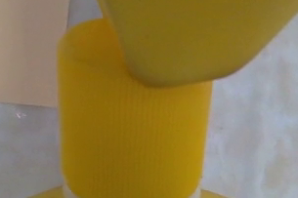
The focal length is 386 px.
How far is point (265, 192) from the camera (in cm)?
23.5
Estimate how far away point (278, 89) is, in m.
0.249
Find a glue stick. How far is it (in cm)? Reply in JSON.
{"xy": [132, 152], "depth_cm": 5.3}
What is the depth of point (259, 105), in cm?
24.4
